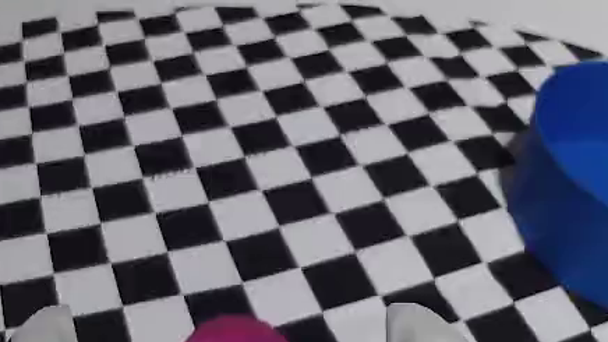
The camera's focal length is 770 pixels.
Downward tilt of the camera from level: 41°
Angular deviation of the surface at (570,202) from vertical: 0°
